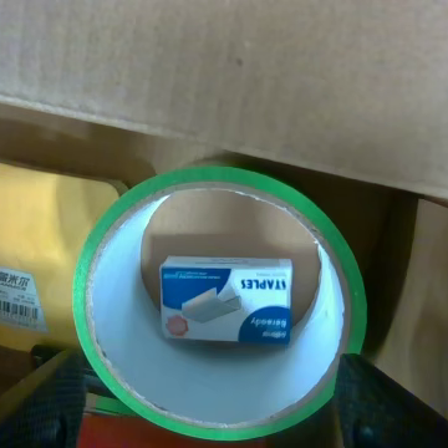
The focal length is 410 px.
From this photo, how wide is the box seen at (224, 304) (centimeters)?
approx. 3.3 centimeters
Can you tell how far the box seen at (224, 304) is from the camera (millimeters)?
approx. 159 millimeters
